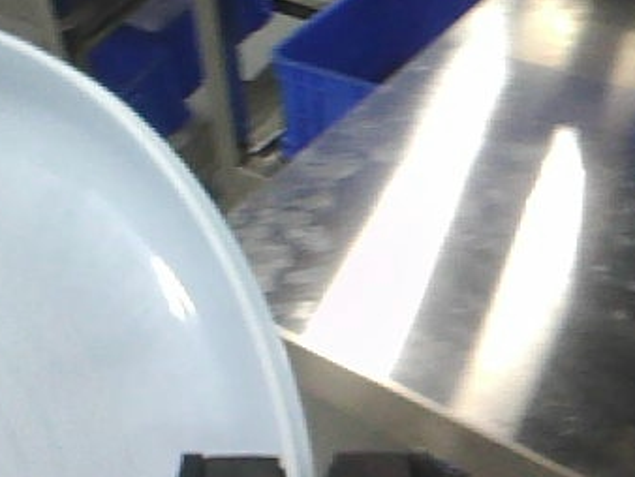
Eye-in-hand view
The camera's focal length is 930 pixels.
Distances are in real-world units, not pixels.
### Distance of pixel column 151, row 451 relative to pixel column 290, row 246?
Between pixel column 290, row 246 and pixel column 151, row 451, the distance is 37.3 cm.

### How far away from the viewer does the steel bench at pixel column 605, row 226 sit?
The camera sees the steel bench at pixel column 605, row 226 at a depth of 55.6 cm.

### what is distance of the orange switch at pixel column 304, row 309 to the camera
I can't find the orange switch in this picture.

